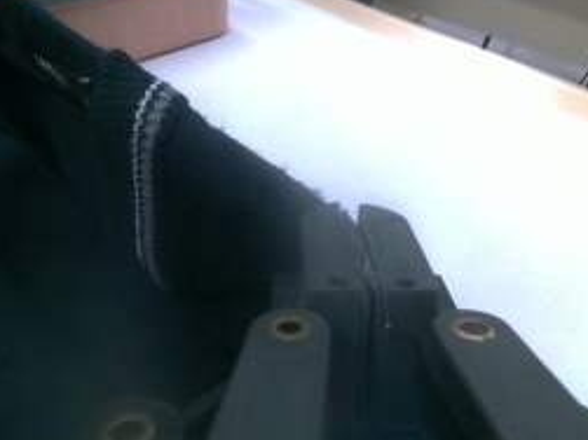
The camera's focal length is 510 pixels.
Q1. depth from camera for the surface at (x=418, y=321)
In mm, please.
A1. Roughly 81 mm.

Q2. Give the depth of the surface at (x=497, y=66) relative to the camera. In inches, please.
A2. Roughly 22.0 in.

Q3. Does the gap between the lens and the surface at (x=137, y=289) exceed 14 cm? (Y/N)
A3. Y.

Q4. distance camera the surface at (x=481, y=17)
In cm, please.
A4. Roughly 157.0 cm.

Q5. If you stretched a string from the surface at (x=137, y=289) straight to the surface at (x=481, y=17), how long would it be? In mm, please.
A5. Roughly 1591 mm.

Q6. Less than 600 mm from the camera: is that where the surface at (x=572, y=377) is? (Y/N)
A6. Y.

